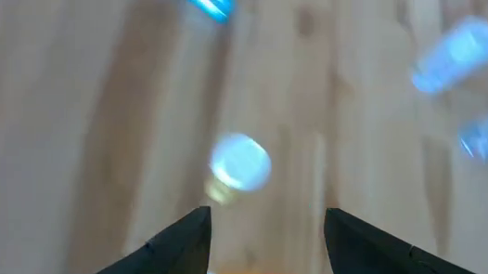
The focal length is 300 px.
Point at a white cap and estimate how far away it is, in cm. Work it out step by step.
Location: (240, 161)
Endpoints: (225, 184), (256, 143)
Size in the image = √((256 - 225)² + (184 - 143)²) = 51 px
Actual size ≈ 2.7 cm
Depth = focal length · actual size / size in the image = 300 · 2.7 / 51 = 15.9 cm
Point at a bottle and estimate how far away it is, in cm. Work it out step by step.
Location: (465, 50)
Endpoints: (441, 42), (468, 75)
Size in the image = √((468 - 441)² + (75 - 42)²) = 43 px
Actual size ≈ 3.7 cm
Depth = focal length · actual size / size in the image = 300 · 3.7 / 43 = 25.8 cm
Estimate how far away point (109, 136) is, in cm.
20.4
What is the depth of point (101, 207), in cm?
18.9
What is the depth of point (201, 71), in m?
0.24
